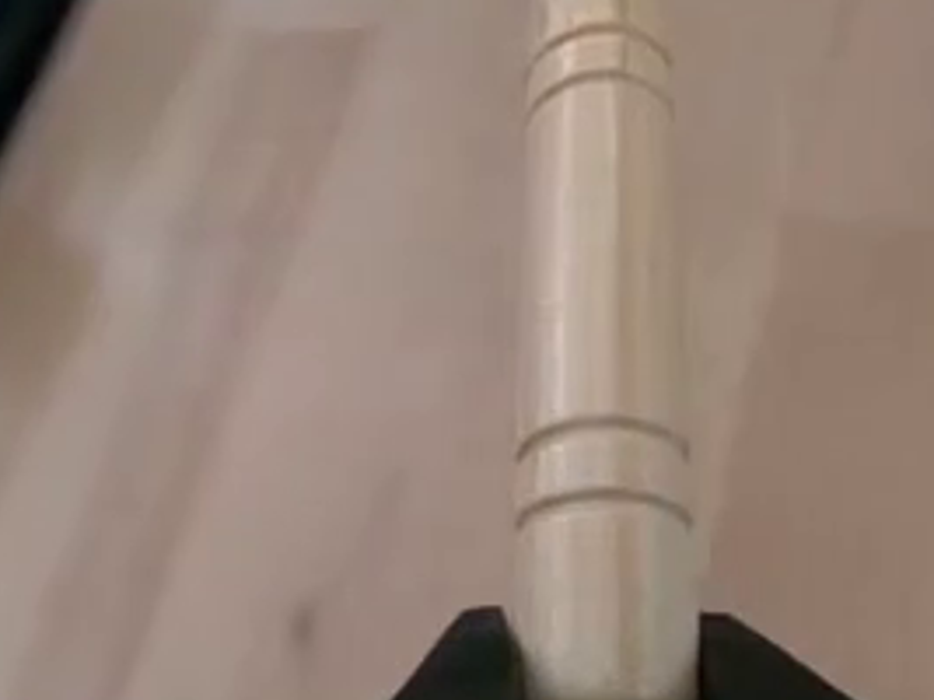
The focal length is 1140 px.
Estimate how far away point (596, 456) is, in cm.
10.0
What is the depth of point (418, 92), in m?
0.229
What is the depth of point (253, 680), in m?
0.187
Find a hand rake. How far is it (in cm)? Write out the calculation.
Position in the image: (603, 309)
Edges: (524, 305), (685, 306)
Size in the image = √((685 - 524)² + (306 - 305)²) = 161 px
Physical size ≈ 1.6 cm
Depth = focal length × physical size / size in the image = 1140 × 1.6 / 161 = 11.3 cm
